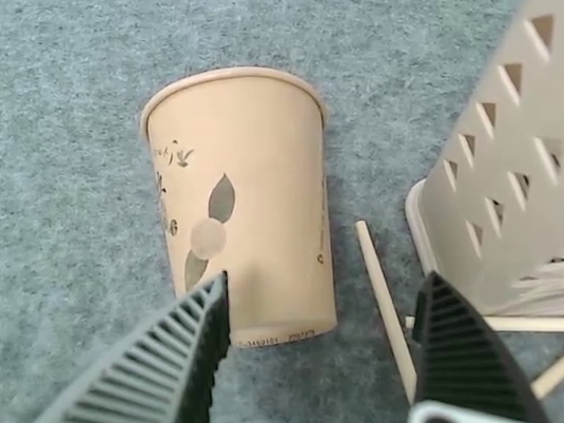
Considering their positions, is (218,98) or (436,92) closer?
(218,98)

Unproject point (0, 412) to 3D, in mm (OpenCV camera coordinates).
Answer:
(-111, 79, 188)

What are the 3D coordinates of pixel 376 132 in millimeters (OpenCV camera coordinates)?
(47, -39, 237)

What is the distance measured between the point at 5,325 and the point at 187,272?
94mm

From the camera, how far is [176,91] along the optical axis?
167 mm

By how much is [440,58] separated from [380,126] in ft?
0.177

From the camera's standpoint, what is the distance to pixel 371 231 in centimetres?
21.9

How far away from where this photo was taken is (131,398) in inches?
3.44

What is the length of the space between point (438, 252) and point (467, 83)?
0.333 feet

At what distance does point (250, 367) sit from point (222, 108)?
10.4cm

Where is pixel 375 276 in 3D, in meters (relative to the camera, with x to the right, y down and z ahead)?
(0.038, 0.027, 0.198)

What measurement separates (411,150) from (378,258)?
2.27 inches

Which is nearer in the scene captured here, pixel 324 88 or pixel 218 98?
pixel 218 98

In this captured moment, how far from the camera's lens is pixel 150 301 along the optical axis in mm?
205

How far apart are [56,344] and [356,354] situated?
123 mm

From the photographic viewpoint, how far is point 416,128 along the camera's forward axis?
23.8 cm

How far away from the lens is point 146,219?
0.217m

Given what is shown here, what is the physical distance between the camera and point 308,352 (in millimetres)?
200

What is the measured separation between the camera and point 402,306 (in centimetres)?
20.9

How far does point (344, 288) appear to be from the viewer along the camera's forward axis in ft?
0.687
